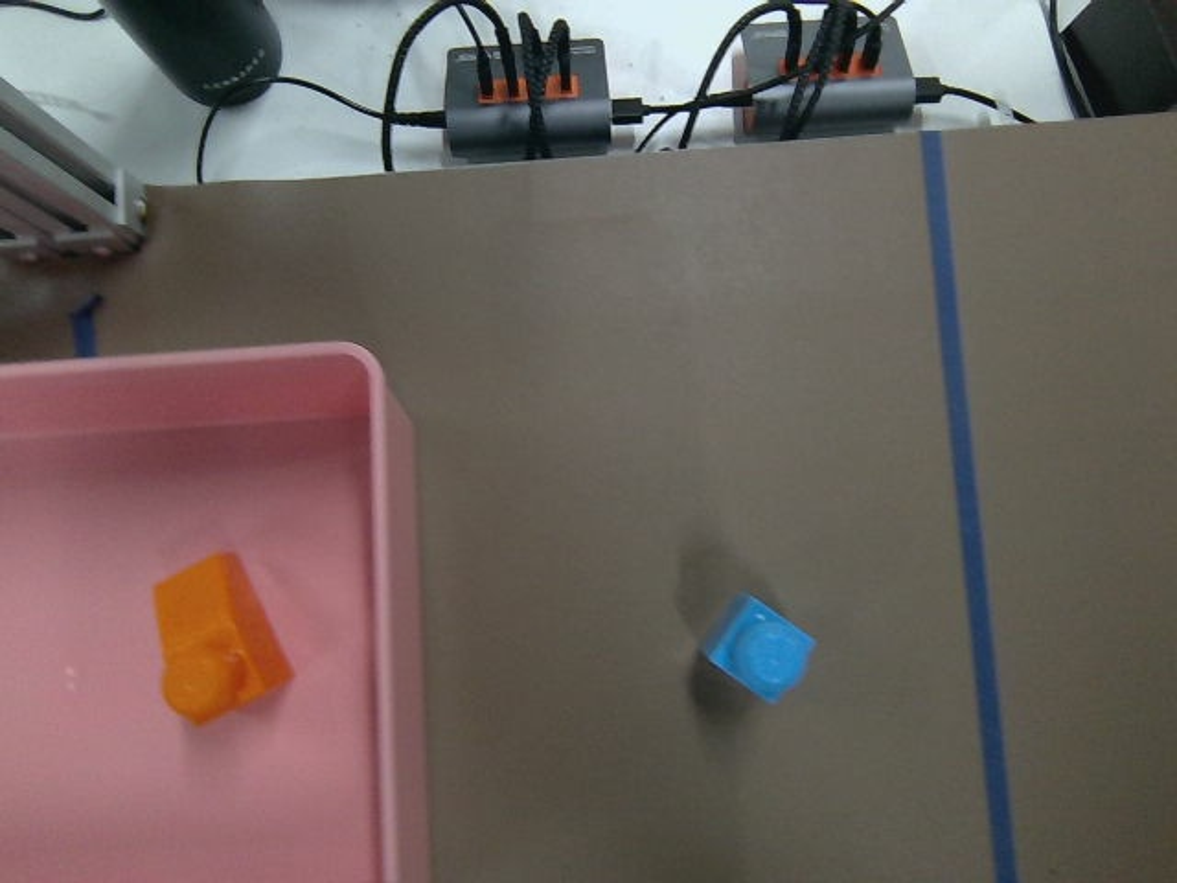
Input: Suppose the fingers open to 1.9 centimetres. Is the orange block at 223,652 too wide to slip between them?
(a) No
(b) Yes
Output: b
Input: Which vertical direction in the frame gets the orange block at 223,652 over to the pink box at 144,464?
(a) up
(b) down
Output: a
Input: Move the pink box at 144,464, not the camera: which way, horizontally, gets it centred in the image?
(a) left
(b) right
Output: b
